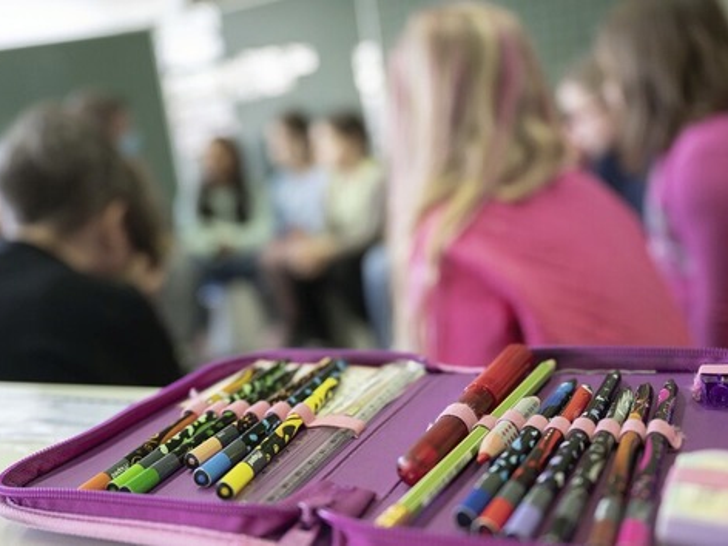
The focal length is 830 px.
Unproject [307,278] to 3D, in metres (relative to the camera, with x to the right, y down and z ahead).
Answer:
(-0.23, 0.02, 3.38)

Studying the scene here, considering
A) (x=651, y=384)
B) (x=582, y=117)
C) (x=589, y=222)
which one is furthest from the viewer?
(x=582, y=117)

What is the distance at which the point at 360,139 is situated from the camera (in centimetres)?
344

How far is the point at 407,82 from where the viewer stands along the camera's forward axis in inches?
48.0

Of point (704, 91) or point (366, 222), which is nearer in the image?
point (704, 91)

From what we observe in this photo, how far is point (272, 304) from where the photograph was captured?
11.9 feet

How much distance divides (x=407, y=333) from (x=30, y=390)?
0.50 m

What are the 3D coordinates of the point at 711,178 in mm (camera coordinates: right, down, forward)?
(498, -136, 1171)

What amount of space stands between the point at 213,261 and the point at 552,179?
264cm

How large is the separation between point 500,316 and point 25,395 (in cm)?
56

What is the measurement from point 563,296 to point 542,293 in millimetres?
32

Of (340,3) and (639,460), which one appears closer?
(639,460)

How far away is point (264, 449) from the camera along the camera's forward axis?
51 cm

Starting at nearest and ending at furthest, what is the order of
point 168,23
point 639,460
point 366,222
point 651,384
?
point 639,460, point 651,384, point 366,222, point 168,23

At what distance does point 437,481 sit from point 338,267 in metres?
2.85

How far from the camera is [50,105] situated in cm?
143

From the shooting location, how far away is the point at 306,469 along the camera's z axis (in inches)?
19.3

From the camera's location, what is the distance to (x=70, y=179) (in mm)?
1308

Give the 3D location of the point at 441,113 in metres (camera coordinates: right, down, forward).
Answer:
(0.11, -0.23, 1.17)

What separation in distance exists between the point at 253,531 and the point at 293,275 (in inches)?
118

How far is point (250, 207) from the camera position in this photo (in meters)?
3.72

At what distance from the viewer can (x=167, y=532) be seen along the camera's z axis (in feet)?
1.47

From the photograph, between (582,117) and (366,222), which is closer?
(582,117)
